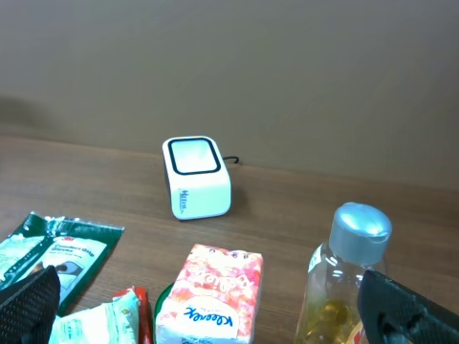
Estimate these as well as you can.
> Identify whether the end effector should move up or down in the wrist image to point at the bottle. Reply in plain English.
In the wrist camera image, pointing straight at the bottle requires the gripper to move down.
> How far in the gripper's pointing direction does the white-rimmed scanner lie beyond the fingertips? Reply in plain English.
Along the gripper's pointing direction, the white-rimmed scanner lies ahead of the fingertips by 32.5 centimetres.
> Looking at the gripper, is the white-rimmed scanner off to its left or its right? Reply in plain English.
To center on the white-rimmed scanner, the arm must translate left.
